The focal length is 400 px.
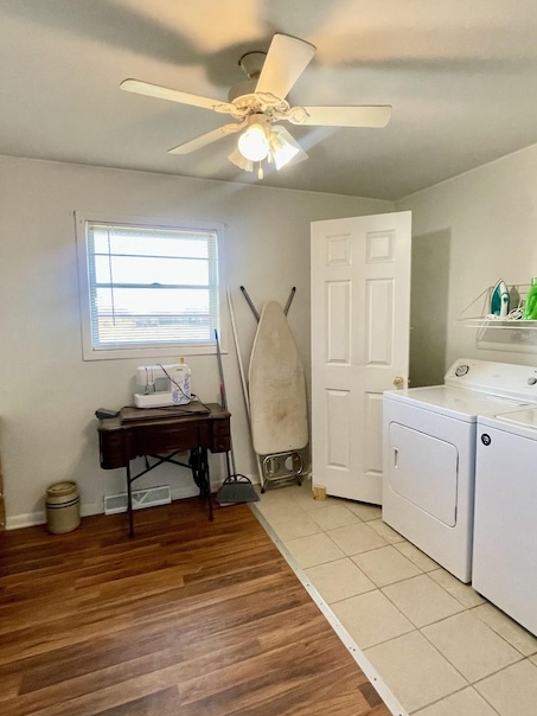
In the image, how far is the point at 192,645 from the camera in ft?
5.66

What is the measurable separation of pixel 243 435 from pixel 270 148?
2.20 metres

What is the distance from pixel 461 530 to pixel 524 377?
0.92 metres

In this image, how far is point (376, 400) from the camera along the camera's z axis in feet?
9.07

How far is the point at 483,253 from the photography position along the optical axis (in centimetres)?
267

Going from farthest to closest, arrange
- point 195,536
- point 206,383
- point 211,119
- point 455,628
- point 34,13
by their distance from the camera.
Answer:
1. point 206,383
2. point 195,536
3. point 211,119
4. point 455,628
5. point 34,13

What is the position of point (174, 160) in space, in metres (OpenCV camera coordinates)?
(-0.60, -1.28, 2.63)

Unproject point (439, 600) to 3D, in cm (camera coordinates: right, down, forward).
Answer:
(85, 119, 190)

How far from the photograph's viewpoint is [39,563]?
2374mm

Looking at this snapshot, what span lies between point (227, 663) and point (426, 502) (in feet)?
4.27

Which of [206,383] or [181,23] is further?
[206,383]

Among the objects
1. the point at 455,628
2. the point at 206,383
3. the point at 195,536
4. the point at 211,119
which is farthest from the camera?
the point at 206,383

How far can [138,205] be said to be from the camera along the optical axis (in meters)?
2.88

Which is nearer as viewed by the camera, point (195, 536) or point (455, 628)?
point (455, 628)

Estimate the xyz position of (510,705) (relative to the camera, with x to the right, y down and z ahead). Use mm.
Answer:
(870, 1246, 1365)

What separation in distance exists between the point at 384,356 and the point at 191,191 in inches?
73.2

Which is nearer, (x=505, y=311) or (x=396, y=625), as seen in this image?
(x=396, y=625)

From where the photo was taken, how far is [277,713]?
1.40 meters

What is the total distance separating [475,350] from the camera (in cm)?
277

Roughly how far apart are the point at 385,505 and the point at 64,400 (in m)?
2.31

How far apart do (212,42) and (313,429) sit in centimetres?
236

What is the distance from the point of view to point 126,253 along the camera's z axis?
292 cm

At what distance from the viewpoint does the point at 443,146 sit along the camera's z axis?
93.5 inches
